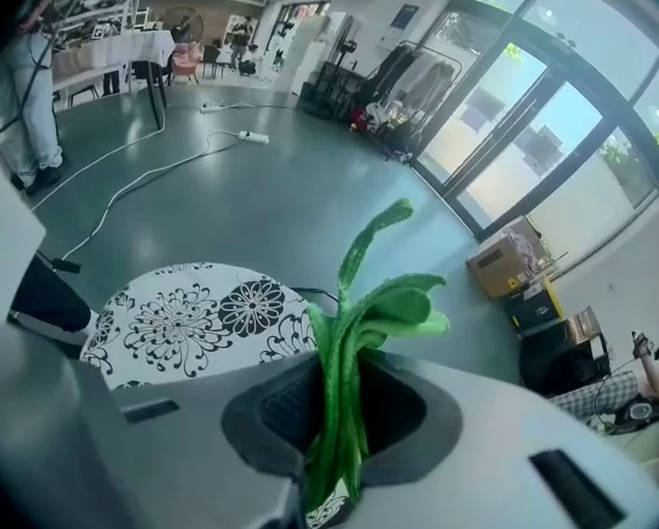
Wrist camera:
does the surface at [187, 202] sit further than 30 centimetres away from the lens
Yep
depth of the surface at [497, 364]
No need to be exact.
It's roughly 98 centimetres from the lens.
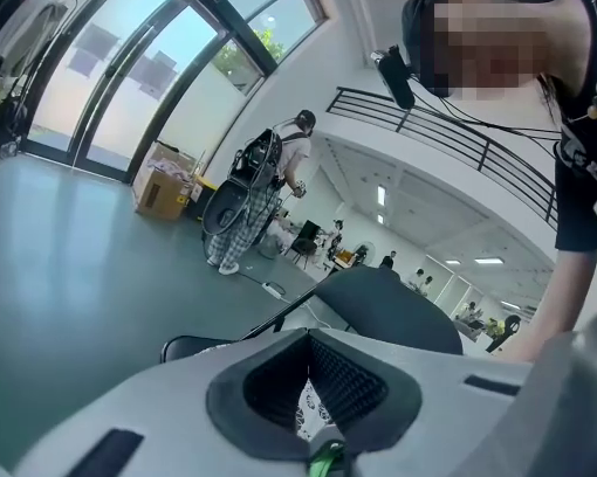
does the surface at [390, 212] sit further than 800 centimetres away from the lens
Nope
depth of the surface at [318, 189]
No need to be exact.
It's roughly 516 centimetres from the lens.
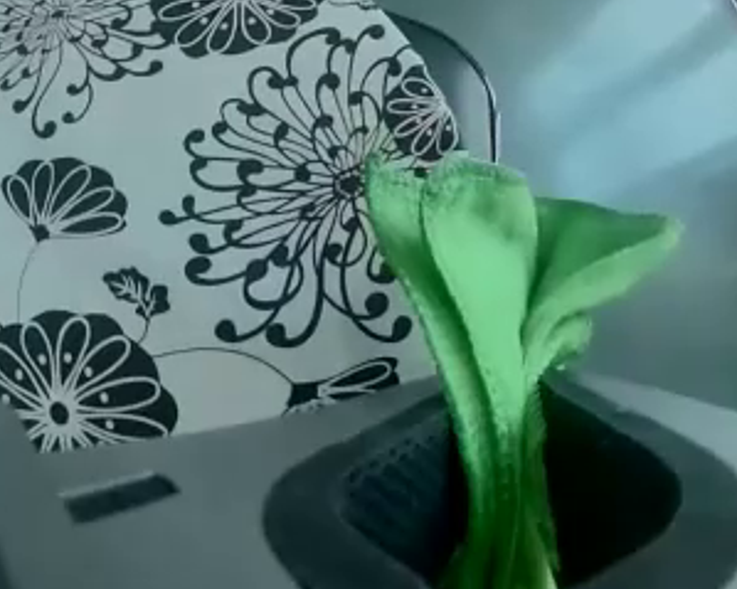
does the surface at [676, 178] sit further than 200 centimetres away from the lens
Nope
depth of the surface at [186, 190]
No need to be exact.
It's roughly 17 centimetres from the lens.
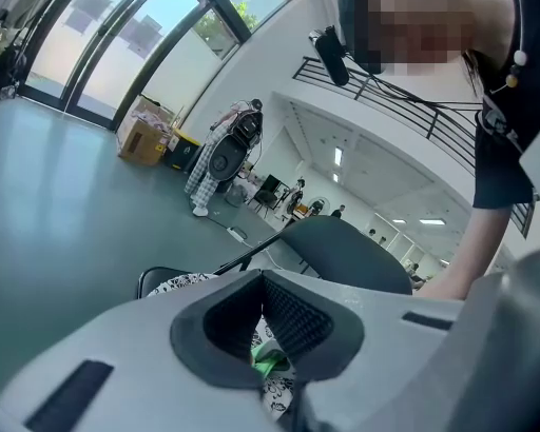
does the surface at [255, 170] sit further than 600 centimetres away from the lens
Nope
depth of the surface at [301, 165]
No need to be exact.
It's roughly 648 centimetres from the lens.
